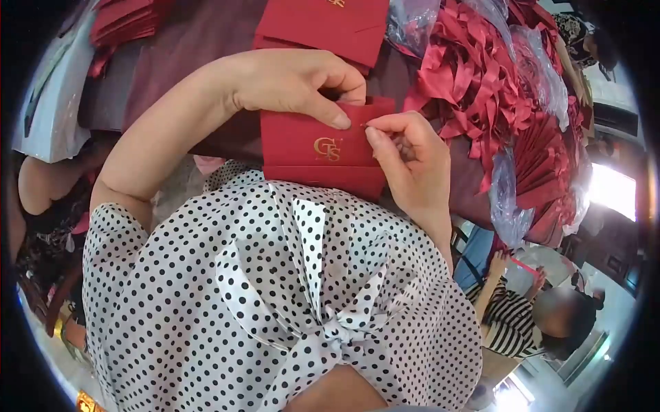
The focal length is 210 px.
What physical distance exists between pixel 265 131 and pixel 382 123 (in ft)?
0.363

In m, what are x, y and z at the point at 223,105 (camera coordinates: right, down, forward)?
(-0.085, -0.079, 0.138)

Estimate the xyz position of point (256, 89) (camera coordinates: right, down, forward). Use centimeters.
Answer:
(-5.2, -8.1, 12.5)

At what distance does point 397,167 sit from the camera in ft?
0.570

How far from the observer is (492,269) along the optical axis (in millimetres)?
616

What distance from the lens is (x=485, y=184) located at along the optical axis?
1.033 ft

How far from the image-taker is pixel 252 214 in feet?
0.507

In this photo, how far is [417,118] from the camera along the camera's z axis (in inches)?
6.00

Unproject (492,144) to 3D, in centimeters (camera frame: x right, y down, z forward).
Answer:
(28.2, -10.4, 27.3)

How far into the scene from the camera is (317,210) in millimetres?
140

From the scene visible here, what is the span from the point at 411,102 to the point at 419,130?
8.0cm

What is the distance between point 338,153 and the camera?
20.4 centimetres

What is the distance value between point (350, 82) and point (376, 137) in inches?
2.10

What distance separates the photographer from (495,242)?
0.723 m

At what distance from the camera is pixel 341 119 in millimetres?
168
